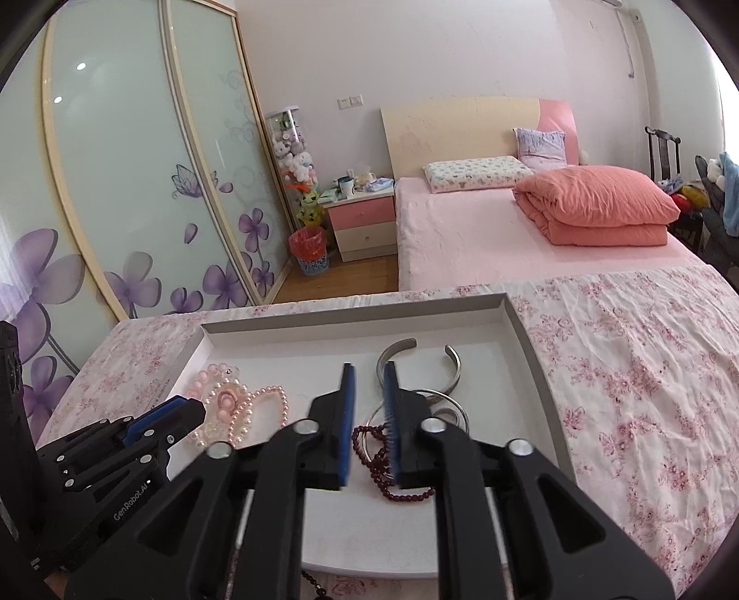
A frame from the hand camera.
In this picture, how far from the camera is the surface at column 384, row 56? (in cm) 143.0 cm.
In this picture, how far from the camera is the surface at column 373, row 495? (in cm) 14.7 cm.
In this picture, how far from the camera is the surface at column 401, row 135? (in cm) 171.6 cm.
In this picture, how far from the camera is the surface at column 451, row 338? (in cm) 23.9 cm.
